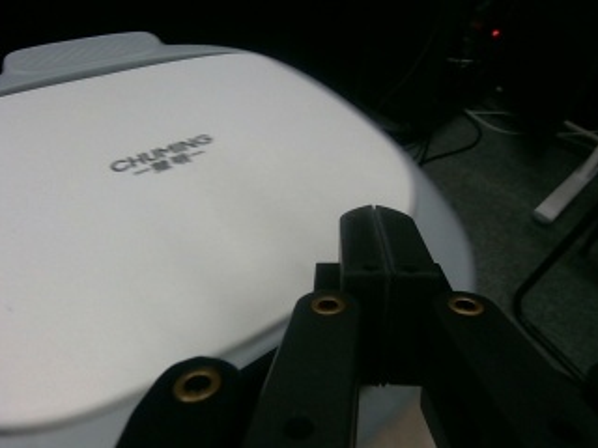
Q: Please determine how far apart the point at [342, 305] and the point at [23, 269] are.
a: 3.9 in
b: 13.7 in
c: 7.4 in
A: a
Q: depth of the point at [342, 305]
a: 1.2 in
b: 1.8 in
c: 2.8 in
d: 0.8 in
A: c
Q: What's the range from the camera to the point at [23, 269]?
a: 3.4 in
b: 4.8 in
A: b
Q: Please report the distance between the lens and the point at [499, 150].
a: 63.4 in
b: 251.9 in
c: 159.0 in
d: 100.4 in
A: a
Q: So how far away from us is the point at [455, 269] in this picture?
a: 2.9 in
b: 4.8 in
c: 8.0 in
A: b
